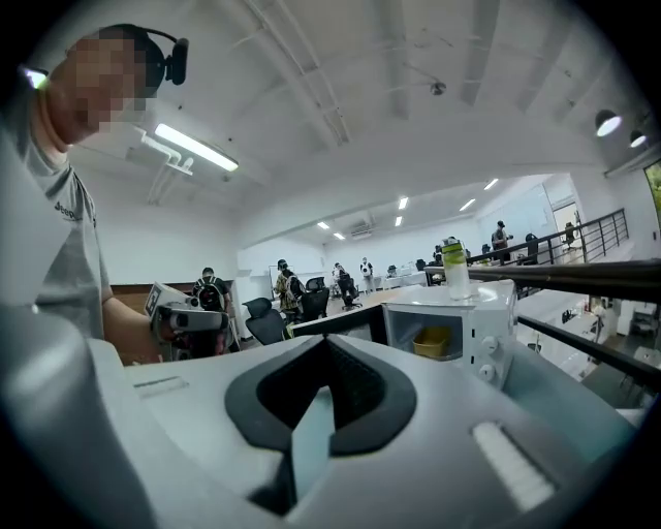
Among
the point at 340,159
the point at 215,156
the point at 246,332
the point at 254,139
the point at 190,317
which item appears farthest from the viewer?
the point at 246,332

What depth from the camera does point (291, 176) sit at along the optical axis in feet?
9.302

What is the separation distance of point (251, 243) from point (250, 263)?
24.17 inches

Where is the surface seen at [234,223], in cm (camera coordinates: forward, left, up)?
(340.5, 226.7, 86.2)

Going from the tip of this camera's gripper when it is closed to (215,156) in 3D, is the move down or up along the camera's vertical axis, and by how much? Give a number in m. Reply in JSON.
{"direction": "up", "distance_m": 1.378}

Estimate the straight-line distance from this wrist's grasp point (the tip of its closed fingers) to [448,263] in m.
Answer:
0.477

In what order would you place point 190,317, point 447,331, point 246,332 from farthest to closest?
point 246,332 → point 447,331 → point 190,317

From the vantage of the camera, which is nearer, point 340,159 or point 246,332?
point 340,159

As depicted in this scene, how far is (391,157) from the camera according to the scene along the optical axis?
7.383 feet

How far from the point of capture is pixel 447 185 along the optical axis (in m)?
2.029

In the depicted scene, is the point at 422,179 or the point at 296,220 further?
the point at 296,220

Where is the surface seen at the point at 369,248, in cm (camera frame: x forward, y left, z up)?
(600.1, -159.1, 42.6)

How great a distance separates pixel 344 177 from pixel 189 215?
3.047 meters

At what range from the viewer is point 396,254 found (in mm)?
5776

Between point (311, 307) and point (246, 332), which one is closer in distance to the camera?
point (311, 307)

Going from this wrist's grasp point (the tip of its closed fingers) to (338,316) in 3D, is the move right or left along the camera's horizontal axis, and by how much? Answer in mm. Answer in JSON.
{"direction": "right", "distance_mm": 41}

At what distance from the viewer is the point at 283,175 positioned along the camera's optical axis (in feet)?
9.504

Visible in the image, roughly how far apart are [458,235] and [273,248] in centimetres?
702.8

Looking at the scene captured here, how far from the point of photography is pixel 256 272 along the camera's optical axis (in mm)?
3726

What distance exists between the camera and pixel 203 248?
2.624 m

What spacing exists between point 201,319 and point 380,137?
3.244 m

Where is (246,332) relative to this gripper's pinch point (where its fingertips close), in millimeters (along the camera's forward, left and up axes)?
(2971, 1836, -1582)

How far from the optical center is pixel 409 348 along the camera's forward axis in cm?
54.1

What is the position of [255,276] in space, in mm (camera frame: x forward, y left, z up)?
(3742, 1855, -435)

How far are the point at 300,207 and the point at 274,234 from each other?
2.461ft

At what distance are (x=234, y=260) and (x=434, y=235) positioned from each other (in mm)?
6691

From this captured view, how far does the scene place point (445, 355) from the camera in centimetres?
41.8
